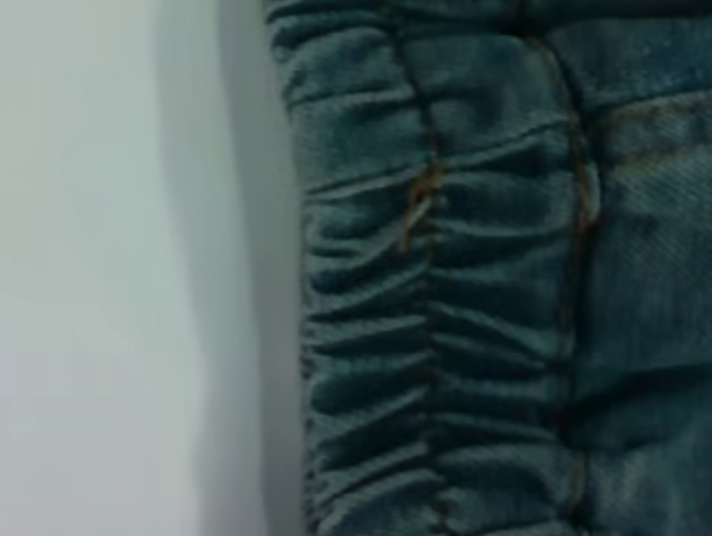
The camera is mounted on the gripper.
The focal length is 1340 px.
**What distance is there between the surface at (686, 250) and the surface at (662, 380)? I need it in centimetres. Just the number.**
2.2

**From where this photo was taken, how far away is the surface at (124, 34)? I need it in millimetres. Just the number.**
189

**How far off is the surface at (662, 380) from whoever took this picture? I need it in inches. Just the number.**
8.6

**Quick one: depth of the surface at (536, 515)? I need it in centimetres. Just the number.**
21.3

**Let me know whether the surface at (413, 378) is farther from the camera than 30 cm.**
no

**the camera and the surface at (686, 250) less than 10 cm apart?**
no

